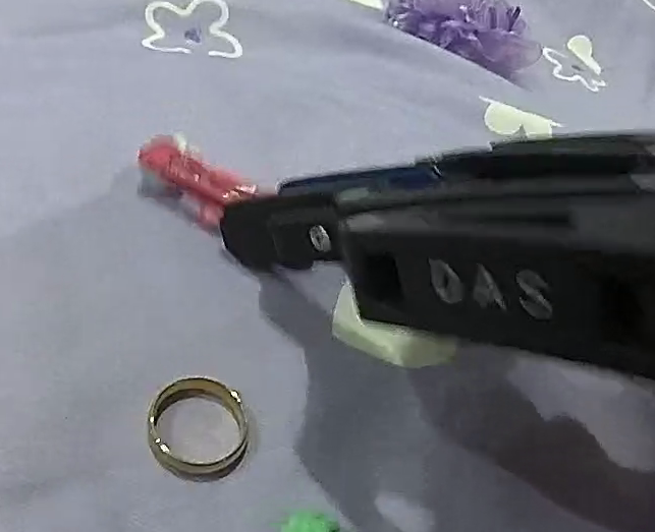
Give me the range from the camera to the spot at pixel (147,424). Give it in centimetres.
13.6 cm.

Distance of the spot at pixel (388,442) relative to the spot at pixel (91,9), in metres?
0.218 m.

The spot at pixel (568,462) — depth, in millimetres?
156 mm.

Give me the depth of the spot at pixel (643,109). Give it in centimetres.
49.0 cm.

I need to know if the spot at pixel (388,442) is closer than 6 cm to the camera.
No.

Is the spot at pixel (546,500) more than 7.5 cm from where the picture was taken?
Yes.

